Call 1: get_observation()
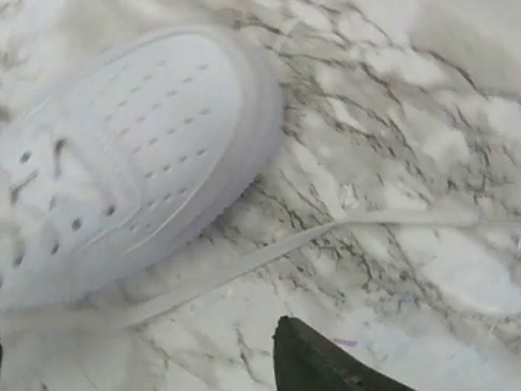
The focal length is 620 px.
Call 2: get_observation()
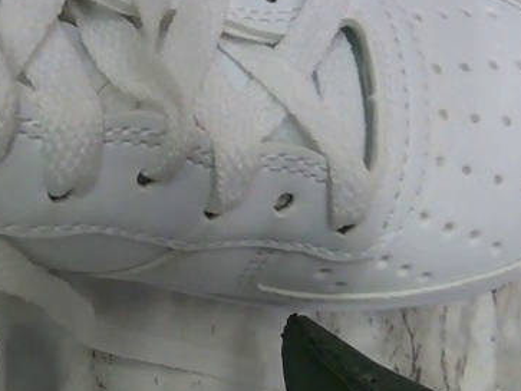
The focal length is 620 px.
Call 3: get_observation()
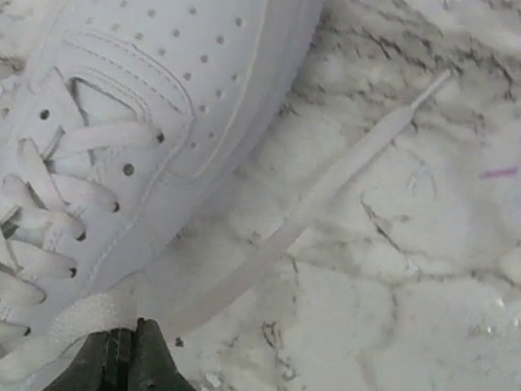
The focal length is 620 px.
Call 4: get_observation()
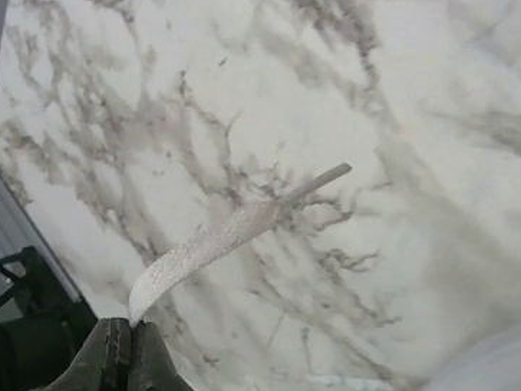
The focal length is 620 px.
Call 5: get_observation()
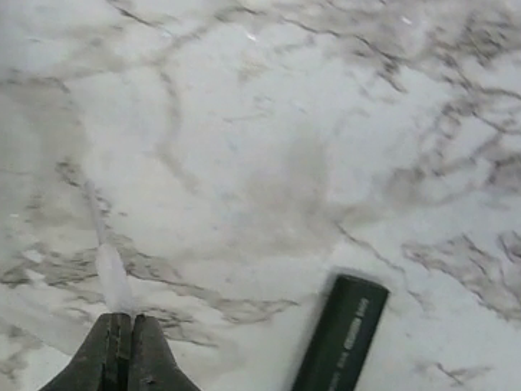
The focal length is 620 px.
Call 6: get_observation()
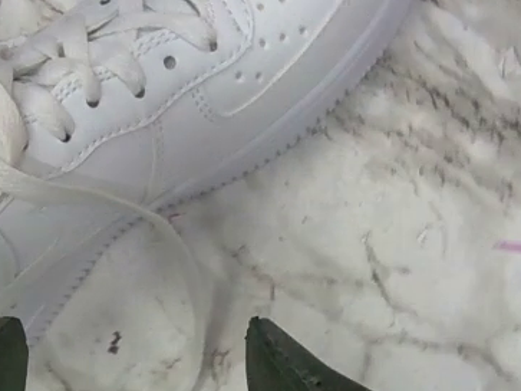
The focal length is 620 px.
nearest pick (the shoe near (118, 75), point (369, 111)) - the shoe near (118, 75)
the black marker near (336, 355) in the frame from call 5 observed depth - 276 mm
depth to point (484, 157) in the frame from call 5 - 280 mm
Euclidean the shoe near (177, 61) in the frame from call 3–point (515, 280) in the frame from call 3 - 149 mm
